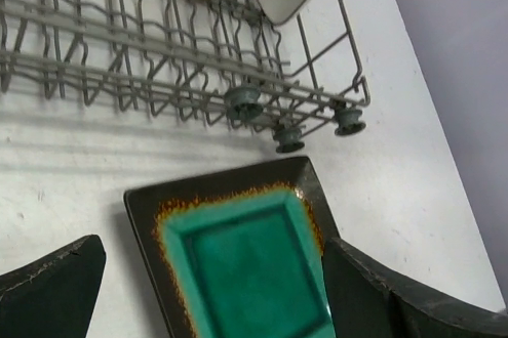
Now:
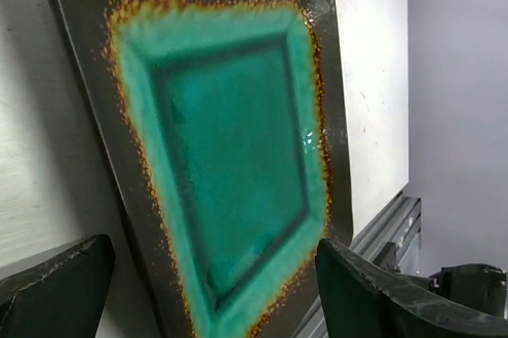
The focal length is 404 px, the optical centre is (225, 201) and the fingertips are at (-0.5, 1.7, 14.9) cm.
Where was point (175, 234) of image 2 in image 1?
[197, 319]
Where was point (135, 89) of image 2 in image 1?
[171, 246]
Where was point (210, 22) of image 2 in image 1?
[217, 208]
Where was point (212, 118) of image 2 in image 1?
[225, 257]
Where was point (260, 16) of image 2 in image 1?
[256, 199]
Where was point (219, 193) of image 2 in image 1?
[233, 301]
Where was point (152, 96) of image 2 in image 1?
[182, 249]
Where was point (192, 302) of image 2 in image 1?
out of view
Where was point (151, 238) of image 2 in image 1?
[176, 316]
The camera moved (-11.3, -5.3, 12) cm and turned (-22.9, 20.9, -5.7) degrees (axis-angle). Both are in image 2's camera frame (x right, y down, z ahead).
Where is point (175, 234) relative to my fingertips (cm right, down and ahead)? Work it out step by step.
In image 1: (197, 319)
Lens distortion: small
With the camera's turn undone = (197, 319) rotated by (22.9, -20.9, 5.7) degrees = (35, 144)
Shift in x = 35 - 175 = -140 px
Pixels from centre = 35 - 225 = -190 px
Depth = (focal length * move right - pixels from centre * move ahead) / shift = (404 * (-11.3) - (-190) * 12) / (-140) = (-4565.2 - (-2280)) / (-140) = -2285.2 / (-140) = 16.3 cm
Right of the camera = (x - centre x) * depth / focal length = (175 - 225) * 16.3 / 404 = -2.0 cm
Down from the camera = (y - centre y) * depth / focal length = (234 - 201) * 16.3 / 404 = 1.3 cm
Offset = (right, down, depth) - fingertips = (-2.0, 1.3, 16.3) - (-0.5, 1.7, 14.9) = (-1.5, -0.4, 1.4) cm
Between the fingers? maybe
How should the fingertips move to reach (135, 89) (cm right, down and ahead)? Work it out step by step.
In image 1: (171, 246)
Lens distortion: small
With the camera's turn undone = (171, 246) rotated by (22.9, -20.9, 5.7) degrees = (1, 59)
Shift in x = 1 - 135 = -134 px
Pixels from centre = 1 - 225 = -224 px
Depth = (focal length * move right - pixels from centre * move ahead) / shift = (404 * (-11.3) - (-224) * 12) / (-134) = (-4565.2 - (-2688)) / (-134) = -1877.2 / (-134) = 14.0 cm
Right of the camera = (x - centre x) * depth / focal length = (135 - 225) * 14.0 / 404 = -3.1 cm
Down from the camera = (y - centre y) * depth / focal length = (89 - 201) * 14.0 / 404 = -3.9 cm
Offset = (right, down, depth) - fingertips = (-3.1, -3.9, 14.0) - (-0.5, 1.7, 14.9) = (-2.6, -5.6, -0.9) cm
Between the fingers? no
